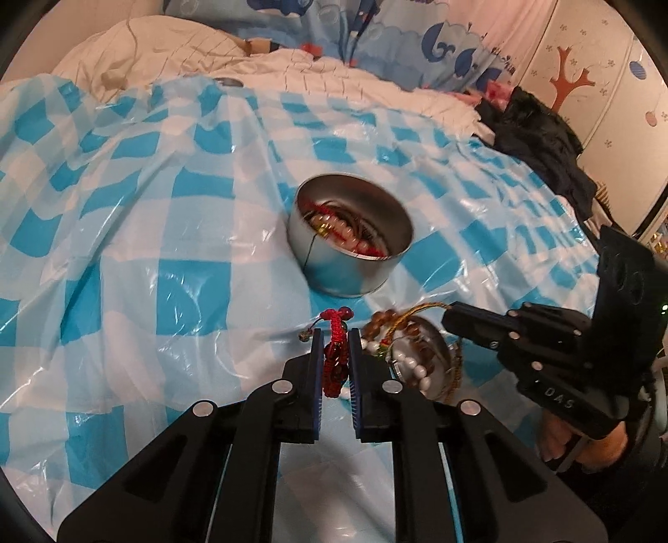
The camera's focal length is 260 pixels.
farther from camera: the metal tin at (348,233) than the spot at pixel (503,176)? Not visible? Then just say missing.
No.
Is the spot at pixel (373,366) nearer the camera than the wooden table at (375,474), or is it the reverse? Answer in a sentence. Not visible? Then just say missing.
missing
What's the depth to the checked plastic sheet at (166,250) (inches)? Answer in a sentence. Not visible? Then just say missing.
The estimated depth of the checked plastic sheet at (166,250) from the camera is 6.4 inches.
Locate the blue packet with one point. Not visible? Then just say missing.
missing
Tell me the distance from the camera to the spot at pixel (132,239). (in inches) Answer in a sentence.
The distance from the camera to the spot at pixel (132,239) is 6.0 inches.
